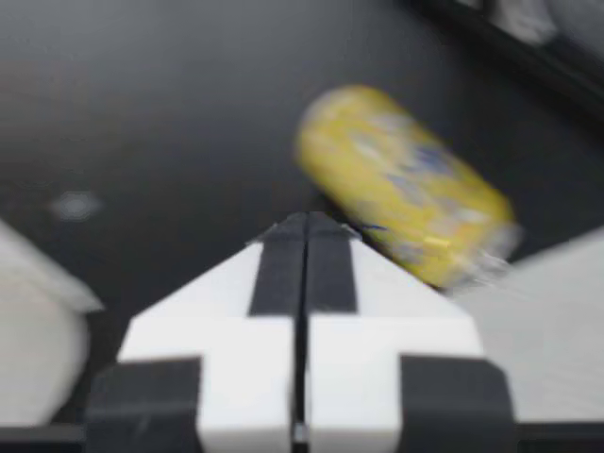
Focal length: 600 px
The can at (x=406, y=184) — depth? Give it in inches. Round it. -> around 12in
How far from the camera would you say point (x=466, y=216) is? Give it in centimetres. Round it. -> around 30cm
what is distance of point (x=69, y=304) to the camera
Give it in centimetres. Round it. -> around 35cm
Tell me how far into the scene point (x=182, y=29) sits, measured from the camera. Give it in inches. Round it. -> around 18in
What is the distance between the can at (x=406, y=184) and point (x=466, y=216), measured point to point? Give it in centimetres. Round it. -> around 3cm
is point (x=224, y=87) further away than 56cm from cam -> no
